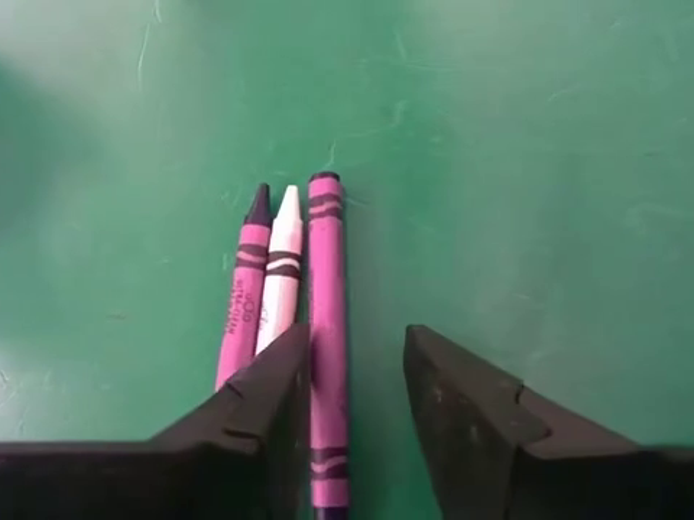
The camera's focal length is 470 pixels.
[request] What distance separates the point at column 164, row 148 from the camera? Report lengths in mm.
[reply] The camera is 144 mm from the point at column 164, row 148.
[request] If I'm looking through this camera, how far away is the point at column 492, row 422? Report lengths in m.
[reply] Estimated at 0.07 m.
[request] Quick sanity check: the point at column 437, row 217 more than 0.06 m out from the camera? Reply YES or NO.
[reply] YES
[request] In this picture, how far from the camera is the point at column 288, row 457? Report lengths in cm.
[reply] The point at column 288, row 457 sits about 7 cm away.
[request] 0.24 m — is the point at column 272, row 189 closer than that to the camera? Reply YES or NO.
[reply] YES
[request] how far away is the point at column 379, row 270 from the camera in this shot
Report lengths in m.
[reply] 0.12 m or so.
